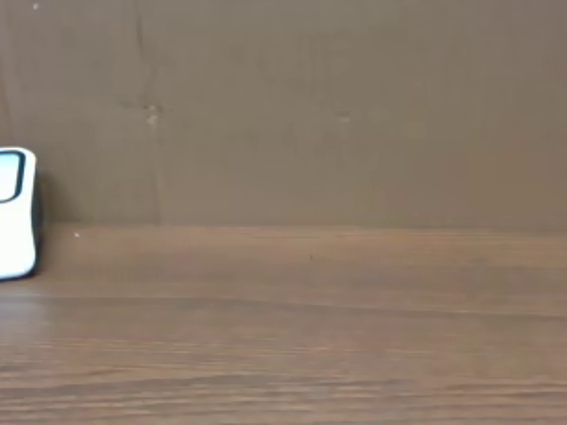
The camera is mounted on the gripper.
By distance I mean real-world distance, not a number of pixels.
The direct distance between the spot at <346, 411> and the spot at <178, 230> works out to 12.4 inches.
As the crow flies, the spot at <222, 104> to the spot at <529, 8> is 11.5 inches.
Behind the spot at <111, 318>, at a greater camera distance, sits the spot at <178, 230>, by 6.1 inches.
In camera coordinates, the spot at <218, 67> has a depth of 22.9 inches.
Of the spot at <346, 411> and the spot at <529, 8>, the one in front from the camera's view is the spot at <346, 411>.
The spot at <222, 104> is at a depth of 23.5 inches.
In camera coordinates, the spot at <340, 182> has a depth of 24.3 inches.
